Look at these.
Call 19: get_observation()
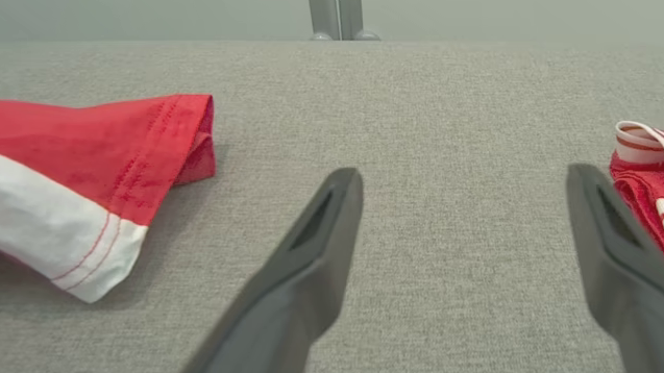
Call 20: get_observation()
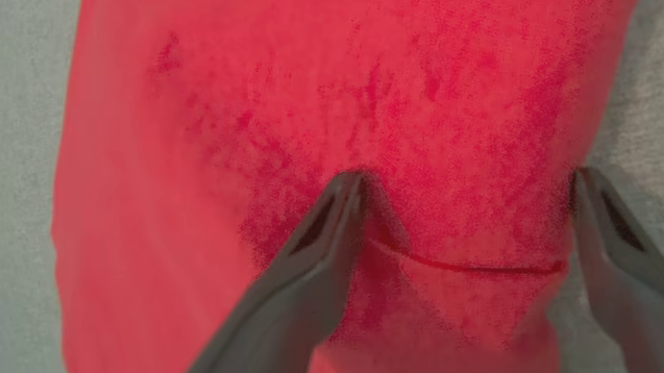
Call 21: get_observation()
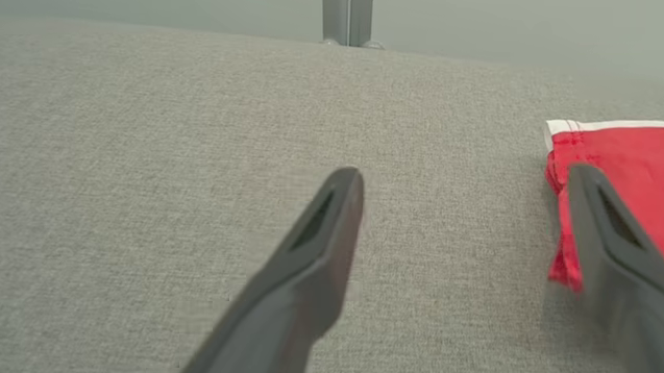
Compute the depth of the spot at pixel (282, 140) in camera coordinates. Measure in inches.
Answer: Roughly 12.8 in.
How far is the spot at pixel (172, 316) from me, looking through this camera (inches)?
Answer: Roughly 9.1 in.
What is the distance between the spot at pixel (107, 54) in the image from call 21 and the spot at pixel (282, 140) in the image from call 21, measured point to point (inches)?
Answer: Roughly 7.1 in.
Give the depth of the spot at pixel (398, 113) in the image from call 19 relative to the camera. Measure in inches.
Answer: Roughly 12.6 in.
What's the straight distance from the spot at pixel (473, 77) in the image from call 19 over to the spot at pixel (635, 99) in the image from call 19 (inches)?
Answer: Roughly 4.6 in.
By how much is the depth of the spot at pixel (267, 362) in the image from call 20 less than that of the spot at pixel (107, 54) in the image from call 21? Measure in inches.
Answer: 13.6 in.
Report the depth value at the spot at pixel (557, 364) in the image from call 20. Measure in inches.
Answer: Roughly 4.3 in.
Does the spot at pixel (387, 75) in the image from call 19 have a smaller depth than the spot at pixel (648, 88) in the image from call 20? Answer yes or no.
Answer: No.
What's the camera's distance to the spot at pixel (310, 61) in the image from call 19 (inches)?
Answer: Roughly 15.7 in.
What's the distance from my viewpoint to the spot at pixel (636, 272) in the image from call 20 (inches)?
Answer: Roughly 2.8 in.
